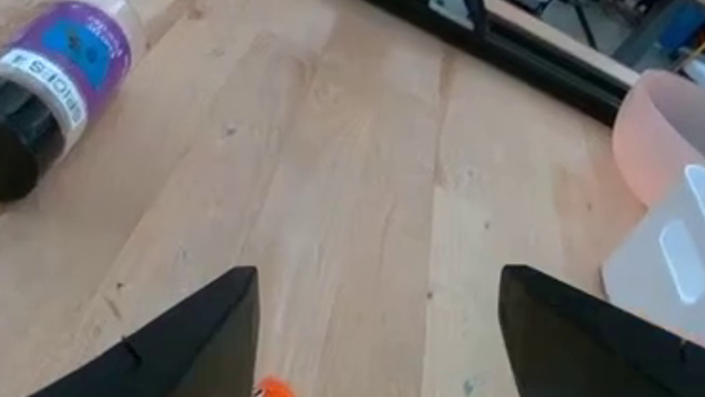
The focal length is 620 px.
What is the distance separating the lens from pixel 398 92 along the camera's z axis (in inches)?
17.55

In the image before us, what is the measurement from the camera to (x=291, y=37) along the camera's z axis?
0.431 meters

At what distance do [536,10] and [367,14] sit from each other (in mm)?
1791

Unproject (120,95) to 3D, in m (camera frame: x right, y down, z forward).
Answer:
(-0.120, -0.053, 0.311)

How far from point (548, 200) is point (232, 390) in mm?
382

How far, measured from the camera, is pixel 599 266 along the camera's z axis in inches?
15.87

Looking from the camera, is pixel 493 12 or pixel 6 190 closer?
pixel 6 190

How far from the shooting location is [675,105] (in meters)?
0.527

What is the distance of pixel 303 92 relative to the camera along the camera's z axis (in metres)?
0.390

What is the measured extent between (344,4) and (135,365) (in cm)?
47.9

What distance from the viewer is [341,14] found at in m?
0.495

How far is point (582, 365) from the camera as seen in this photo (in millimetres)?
81

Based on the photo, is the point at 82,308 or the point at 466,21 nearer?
the point at 82,308

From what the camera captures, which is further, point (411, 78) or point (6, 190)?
point (411, 78)

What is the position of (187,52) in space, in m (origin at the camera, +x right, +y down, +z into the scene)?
(-0.100, -0.089, 0.364)

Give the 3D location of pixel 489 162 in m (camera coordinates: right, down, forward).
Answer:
(0.095, -0.025, 0.434)

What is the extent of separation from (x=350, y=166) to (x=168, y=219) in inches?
4.83

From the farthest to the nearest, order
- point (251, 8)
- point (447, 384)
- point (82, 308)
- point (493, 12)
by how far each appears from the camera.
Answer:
1. point (493, 12)
2. point (251, 8)
3. point (447, 384)
4. point (82, 308)

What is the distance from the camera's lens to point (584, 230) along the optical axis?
0.428m

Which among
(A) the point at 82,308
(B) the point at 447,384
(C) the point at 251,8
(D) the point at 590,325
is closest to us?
(D) the point at 590,325

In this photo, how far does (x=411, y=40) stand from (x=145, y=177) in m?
0.307

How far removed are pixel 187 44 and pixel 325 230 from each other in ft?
0.500

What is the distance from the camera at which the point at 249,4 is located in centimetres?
43.7
